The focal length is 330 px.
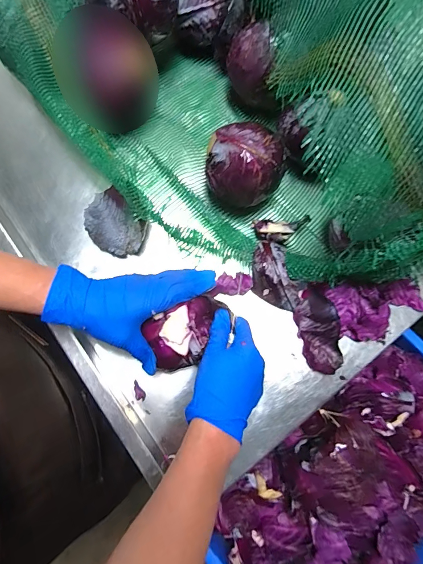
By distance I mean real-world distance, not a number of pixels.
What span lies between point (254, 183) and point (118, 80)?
241 mm

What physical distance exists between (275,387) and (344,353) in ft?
0.366

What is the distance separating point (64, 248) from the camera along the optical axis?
1.648 ft

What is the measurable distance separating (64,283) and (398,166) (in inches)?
18.19

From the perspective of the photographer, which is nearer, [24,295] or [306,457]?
[24,295]

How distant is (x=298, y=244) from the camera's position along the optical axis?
1.677 feet

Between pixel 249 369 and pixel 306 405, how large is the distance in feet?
0.523

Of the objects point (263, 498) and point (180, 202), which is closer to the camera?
point (180, 202)

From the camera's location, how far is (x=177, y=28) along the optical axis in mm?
497

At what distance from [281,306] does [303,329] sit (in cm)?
4.6

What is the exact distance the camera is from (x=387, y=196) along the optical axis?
0.458m

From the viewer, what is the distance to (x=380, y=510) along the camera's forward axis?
2.112 ft

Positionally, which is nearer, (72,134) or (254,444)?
(72,134)

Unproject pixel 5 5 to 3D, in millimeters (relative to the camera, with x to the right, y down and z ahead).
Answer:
(-284, -382, 412)

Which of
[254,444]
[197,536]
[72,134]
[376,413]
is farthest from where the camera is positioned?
[376,413]

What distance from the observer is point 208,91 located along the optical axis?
1.790ft

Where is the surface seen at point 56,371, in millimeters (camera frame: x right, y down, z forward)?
(-196, 109, 419)

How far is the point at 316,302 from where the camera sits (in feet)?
1.572

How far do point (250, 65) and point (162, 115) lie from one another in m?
0.165

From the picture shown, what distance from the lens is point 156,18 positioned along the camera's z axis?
450mm

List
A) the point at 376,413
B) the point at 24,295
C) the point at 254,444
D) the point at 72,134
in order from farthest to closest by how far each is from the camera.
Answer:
1. the point at 376,413
2. the point at 254,444
3. the point at 72,134
4. the point at 24,295

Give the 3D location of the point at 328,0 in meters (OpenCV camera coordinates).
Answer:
(0.153, -0.369, 0.396)

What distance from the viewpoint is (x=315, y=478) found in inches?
22.66
